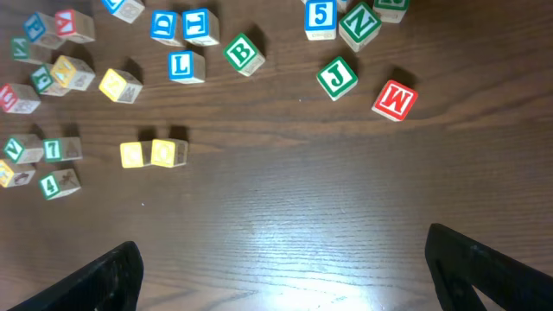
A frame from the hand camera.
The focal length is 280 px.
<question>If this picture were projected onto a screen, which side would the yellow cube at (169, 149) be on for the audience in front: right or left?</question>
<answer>left</answer>
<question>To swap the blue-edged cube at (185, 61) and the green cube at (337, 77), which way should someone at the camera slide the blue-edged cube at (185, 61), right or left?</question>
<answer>right</answer>
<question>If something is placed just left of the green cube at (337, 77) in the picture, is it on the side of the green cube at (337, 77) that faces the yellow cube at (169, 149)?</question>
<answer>yes</answer>
